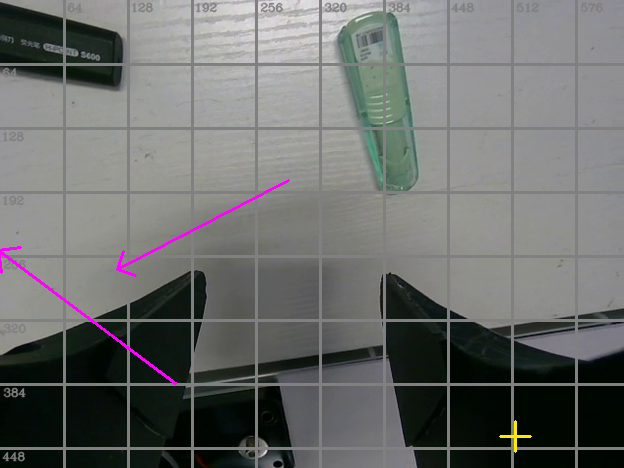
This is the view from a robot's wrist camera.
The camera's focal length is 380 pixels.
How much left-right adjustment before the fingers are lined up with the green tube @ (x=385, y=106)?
Right by 4.4 cm.
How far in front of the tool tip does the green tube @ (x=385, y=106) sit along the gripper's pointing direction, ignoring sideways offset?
8.4 cm.
